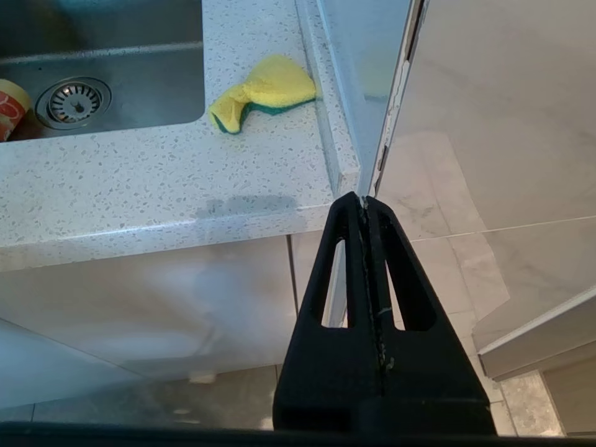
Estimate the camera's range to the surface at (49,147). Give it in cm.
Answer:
35.2 cm.
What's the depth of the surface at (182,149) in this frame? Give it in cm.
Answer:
35.0 cm.
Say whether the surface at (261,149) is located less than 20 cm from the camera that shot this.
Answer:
No.
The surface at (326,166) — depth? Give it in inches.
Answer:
13.4 in.
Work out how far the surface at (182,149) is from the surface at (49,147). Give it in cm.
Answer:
11.2 cm.
